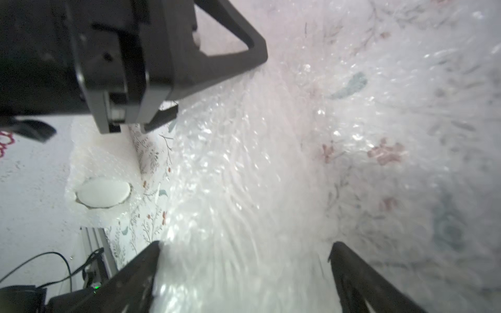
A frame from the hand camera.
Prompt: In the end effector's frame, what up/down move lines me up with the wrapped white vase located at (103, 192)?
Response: 8.6 cm down

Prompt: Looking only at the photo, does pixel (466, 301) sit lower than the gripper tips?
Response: yes

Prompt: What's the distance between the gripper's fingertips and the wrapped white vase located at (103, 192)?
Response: roughly 29.1 cm

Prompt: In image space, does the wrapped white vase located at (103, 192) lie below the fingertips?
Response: no

